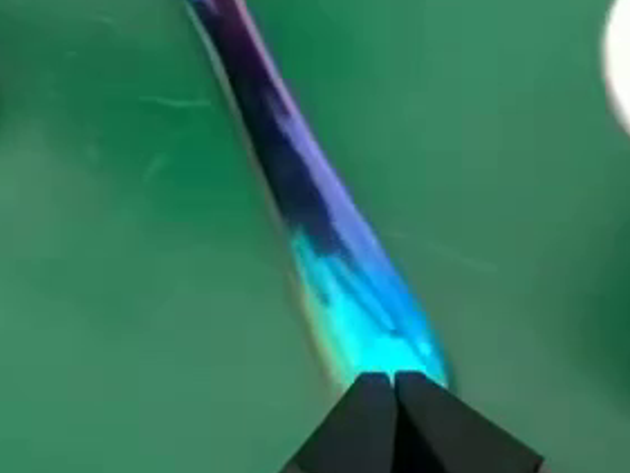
<question>Based on this photo, what's the distance between the spot at 151,34 and the handle seen at 366,339?</question>
<answer>about 94 millimeters</answer>
<question>Given the spot at 236,122 and the handle seen at 366,339, return the one farther from the camera.</question>
<answer>the spot at 236,122</answer>
<question>The spot at 285,384 and the spot at 72,175: which one is nearer to the camera?</question>
<answer>the spot at 285,384</answer>
<question>What's the z-distance of the spot at 12,263 from the camera?</question>
<answer>about 158 millimeters</answer>
